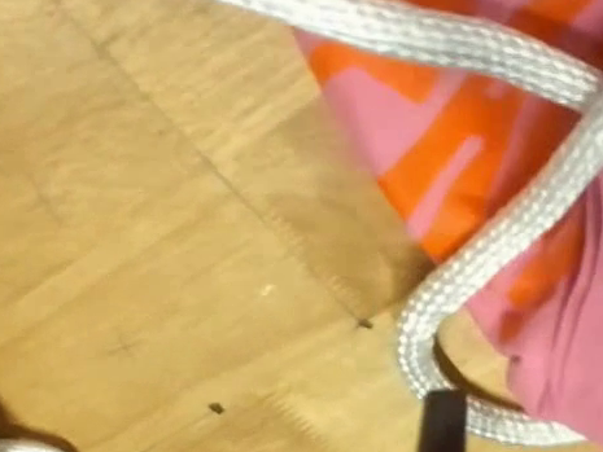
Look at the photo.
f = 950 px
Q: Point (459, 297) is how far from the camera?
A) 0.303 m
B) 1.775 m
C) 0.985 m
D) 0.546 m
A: A) 0.303 m
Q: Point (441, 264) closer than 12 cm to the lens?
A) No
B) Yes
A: A) No
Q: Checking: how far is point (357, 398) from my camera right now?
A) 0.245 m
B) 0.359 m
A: B) 0.359 m
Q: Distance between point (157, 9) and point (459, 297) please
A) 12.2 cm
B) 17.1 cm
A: A) 12.2 cm
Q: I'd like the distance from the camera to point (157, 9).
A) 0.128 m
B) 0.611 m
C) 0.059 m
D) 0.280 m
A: D) 0.280 m
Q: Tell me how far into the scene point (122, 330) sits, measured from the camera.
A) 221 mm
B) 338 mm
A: B) 338 mm
